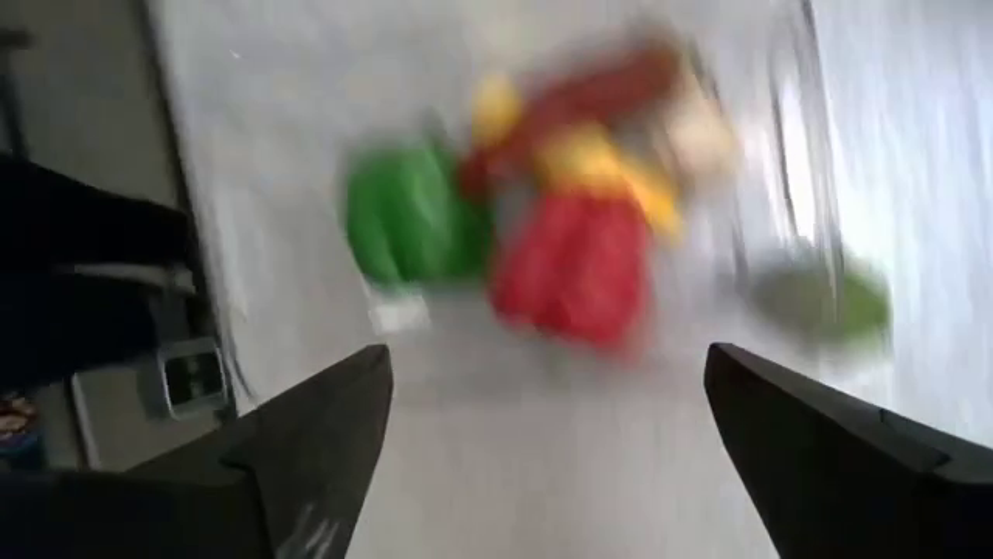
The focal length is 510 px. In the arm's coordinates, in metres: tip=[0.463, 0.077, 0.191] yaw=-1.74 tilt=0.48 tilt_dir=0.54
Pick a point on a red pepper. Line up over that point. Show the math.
Red pepper: at (574, 272)
Spot straight below the gripper: (606, 328)
Gap right in the picture ~ -0.012 m
Gap up in the picture ~ 0.022 m
Picture right, in the arm's axes = (cos(yaw), sin(yaw)) = (cos(-1.74), sin(-1.74)) = (-0.168, -0.986)
Picture up, in the arm's axes = (-sin(yaw), cos(yaw)) = (0.986, -0.168)
Move = gap right * picture right + gap up * picture up = -0.012 * (-0.168, -0.986) + 0.022 * (0.986, -0.168) = (0.024, 0.008) m
New position = tip + move = (0.463, 0.077) + (0.024, 0.008) = (0.487, 0.085) m
Length of the move = sqrt(0.024**2 + 0.008**2) = 0.025 m
Lined up before the move (within 0.02 m)? 0.025 >= 0.02, so no
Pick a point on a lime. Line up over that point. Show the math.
Lime: at (815, 295)
Spot straight below the gripper: (606, 328)
Gap right in the picture ~ 0.093 m
Gap up in the picture ~ 0.012 m
Picture right, in the arm's axes = (cos(yaw), sin(yaw)) = (cos(-1.74), sin(-1.74)) = (-0.168, -0.986)
Picture up, in the arm's axes = (-sin(yaw), cos(yaw)) = (0.986, -0.168)
Move = gap right * picture right + gap up * picture up = 0.093 * (-0.168, -0.986) + 0.012 * (0.986, -0.168) = (-0.004, -0.094) m
New position = tip + move = (0.463, 0.077) + (-0.004, -0.094) = (0.459, -0.017) m
Length of the move = sqrt((-0.004)**2 + (-0.094)**2) = 0.094 m
Lined up before the move (within 0.02 m)? 0.094 >= 0.02, so no
